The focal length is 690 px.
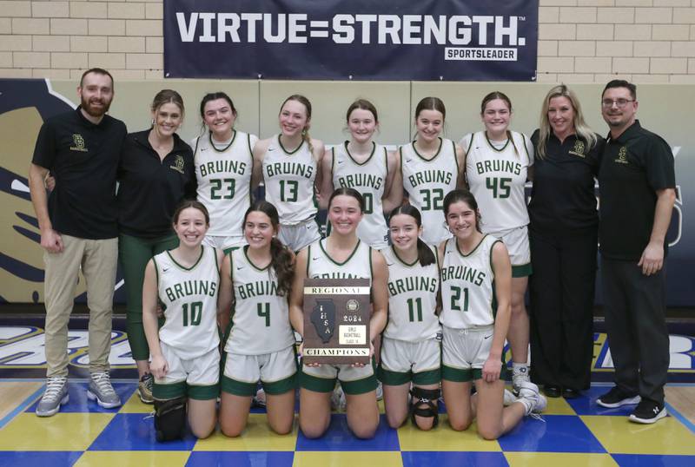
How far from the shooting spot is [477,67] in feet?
19.3

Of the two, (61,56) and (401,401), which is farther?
(61,56)

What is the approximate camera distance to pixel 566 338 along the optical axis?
4199mm

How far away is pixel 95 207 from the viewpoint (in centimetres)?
390

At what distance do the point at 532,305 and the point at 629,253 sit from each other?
2.24ft

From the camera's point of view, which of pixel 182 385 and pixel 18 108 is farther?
pixel 18 108

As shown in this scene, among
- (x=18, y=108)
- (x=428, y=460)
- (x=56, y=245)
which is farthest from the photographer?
(x=18, y=108)

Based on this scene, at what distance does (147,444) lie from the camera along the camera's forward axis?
135 inches

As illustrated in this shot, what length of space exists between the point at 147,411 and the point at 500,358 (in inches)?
78.2

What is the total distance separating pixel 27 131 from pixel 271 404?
146 inches

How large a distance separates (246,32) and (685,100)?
12.3 ft

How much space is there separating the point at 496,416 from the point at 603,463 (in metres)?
0.54

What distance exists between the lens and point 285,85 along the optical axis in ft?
19.1

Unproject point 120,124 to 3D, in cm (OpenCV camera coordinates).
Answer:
(-135, -65, 409)

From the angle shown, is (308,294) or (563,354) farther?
(563,354)

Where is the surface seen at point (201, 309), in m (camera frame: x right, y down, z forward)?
(-0.76, 0.39, 3.56)

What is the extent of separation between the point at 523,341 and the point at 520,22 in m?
3.04

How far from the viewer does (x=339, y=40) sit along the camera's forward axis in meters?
5.85

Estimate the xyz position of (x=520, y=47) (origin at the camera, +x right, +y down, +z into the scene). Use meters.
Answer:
(1.48, -1.59, 5.88)

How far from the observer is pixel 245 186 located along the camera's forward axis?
13.5 feet

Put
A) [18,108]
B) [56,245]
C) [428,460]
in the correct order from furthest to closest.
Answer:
[18,108]
[56,245]
[428,460]

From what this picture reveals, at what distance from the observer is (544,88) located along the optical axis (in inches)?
227

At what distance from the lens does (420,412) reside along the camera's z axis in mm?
3627
